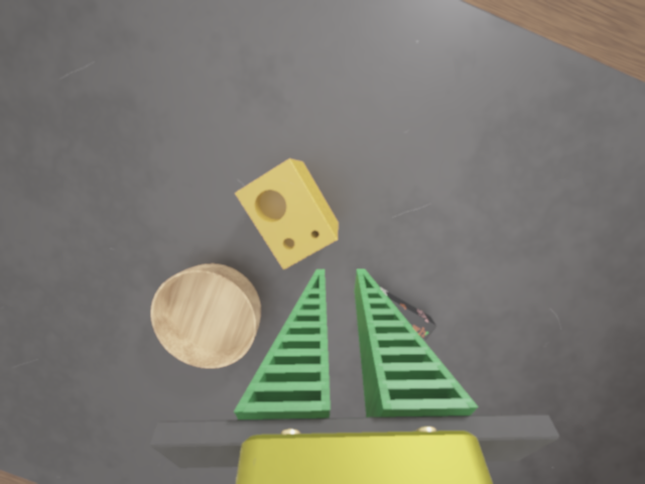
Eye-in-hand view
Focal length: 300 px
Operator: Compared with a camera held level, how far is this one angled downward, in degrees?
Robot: 76 degrees
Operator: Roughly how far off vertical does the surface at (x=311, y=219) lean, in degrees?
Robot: 90 degrees
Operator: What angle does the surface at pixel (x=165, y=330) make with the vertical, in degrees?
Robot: 4 degrees
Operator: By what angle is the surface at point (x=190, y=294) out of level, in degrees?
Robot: 0 degrees
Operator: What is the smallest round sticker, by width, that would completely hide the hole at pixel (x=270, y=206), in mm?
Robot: 21 mm
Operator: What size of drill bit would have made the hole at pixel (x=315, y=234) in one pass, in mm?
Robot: 6 mm
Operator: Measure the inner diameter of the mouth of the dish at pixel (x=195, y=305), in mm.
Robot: 91 mm
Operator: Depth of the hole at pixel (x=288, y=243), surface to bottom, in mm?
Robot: 7 mm
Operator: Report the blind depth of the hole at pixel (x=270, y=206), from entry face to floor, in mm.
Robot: 13 mm
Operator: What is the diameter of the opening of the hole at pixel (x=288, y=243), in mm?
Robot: 8 mm
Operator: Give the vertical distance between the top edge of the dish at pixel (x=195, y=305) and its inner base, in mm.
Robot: 23 mm
